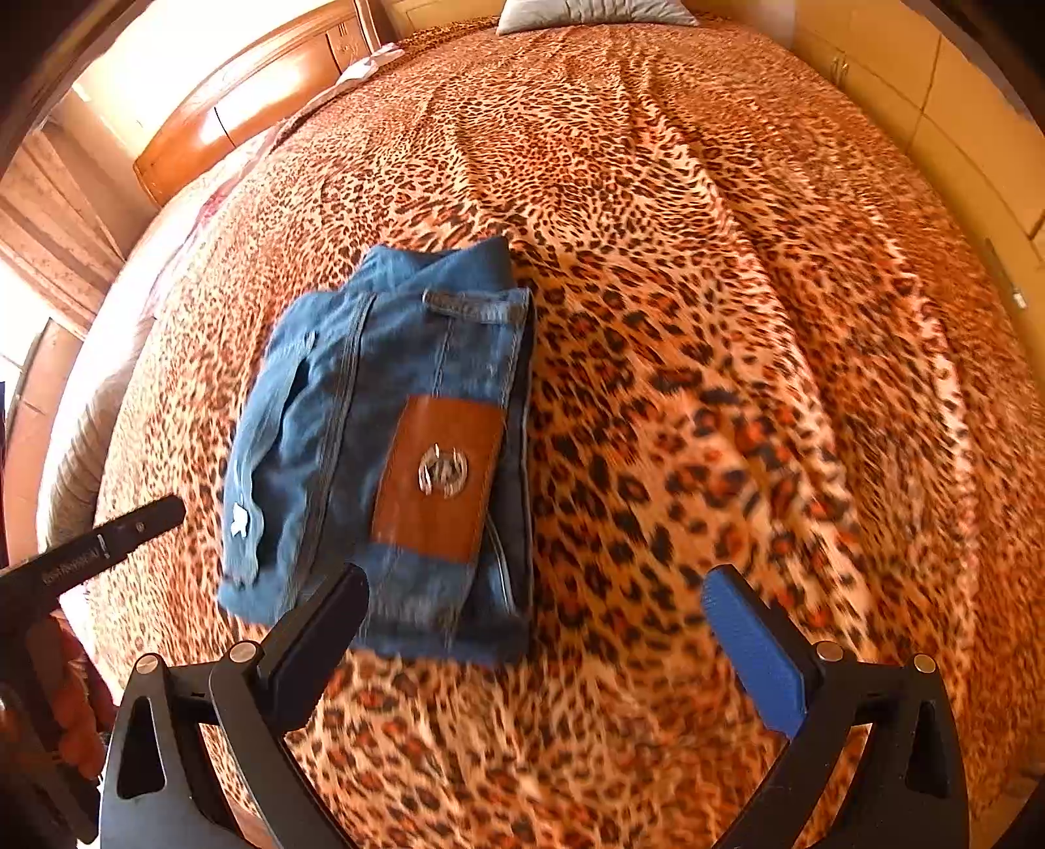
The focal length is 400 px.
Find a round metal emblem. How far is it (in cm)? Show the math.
Pixel: (443, 471)
Edges: (438, 492), (448, 450)
Size in the image = sqrt((448 - 438)^2 + (492 - 450)^2) = 43 px
Real size: about 2.1 cm
Distance = focal length * real size / size in the image = 400 * 2.1 / 43 = 19.5 cm
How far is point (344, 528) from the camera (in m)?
0.18
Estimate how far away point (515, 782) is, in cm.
16.0
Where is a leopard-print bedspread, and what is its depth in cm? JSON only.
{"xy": [750, 326], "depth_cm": 21.9}
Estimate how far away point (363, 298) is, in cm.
20.9
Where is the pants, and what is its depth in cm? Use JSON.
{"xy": [386, 450], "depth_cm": 19.0}
